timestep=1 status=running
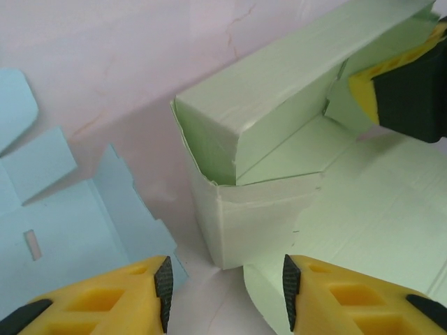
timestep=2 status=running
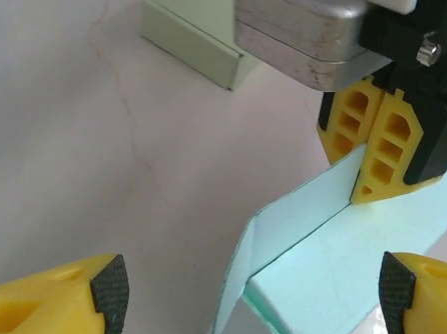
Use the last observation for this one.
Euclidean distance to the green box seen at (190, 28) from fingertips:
273 mm
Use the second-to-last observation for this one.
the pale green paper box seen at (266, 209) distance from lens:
113 mm
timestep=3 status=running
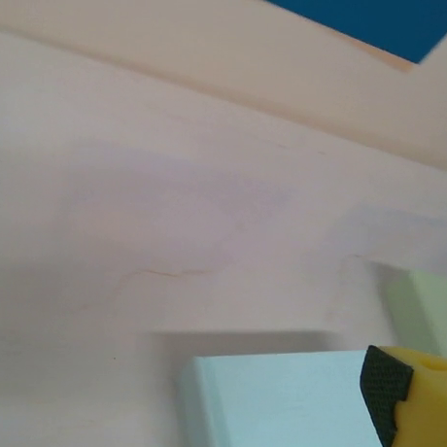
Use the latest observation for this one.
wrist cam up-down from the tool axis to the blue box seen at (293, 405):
Down by 128 mm
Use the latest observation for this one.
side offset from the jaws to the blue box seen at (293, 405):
Right by 75 mm
